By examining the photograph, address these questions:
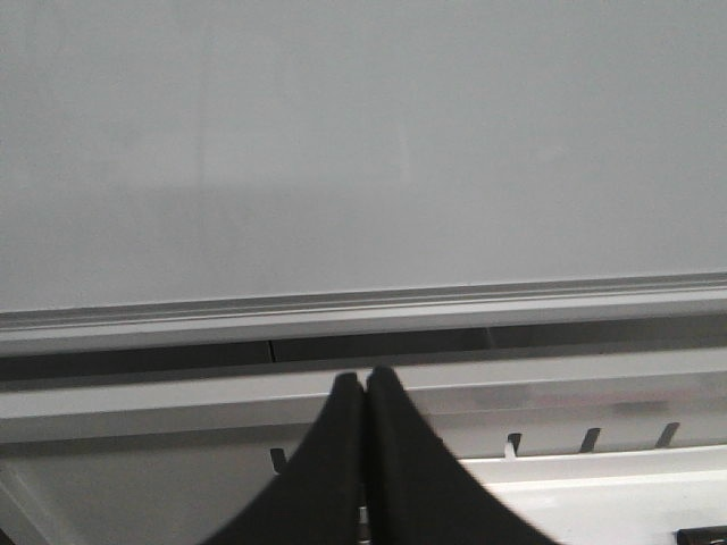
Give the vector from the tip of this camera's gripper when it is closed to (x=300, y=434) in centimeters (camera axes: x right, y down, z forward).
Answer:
(-3.5, 5.6, 16.3)

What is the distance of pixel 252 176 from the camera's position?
0.822ft

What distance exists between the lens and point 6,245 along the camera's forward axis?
257 mm

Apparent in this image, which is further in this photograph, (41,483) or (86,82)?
(41,483)

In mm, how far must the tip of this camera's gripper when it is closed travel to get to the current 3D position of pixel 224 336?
142

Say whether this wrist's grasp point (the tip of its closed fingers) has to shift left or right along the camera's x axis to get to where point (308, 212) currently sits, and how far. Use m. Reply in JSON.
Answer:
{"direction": "left", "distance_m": 0.028}

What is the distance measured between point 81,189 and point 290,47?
0.11 meters

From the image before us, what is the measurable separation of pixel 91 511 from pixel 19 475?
0.154ft

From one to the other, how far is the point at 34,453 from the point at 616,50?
0.33 m

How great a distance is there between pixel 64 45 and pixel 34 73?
0.02 meters

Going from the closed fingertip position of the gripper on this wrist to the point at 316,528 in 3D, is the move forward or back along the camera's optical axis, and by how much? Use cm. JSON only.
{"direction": "back", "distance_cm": 5.4}

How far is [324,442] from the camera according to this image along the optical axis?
0.276 feet

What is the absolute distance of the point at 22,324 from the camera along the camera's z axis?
0.781 ft

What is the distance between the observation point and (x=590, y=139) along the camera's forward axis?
25.1 centimetres

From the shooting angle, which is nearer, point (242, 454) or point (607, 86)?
point (607, 86)

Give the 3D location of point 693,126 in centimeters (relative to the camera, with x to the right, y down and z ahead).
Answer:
(14.7, -6.1, 25.3)

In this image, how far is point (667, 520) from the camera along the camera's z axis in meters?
0.27

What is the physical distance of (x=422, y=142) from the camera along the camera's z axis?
0.25 m

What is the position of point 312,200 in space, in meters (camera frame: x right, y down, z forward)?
(-0.025, -0.028, 0.255)

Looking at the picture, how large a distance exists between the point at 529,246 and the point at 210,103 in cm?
16.0

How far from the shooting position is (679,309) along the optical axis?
242 mm

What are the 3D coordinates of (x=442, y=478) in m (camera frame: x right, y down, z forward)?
(0.010, 0.029, 0.074)

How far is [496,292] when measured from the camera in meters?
0.25

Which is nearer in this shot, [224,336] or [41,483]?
[224,336]

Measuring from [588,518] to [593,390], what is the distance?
0.06 m
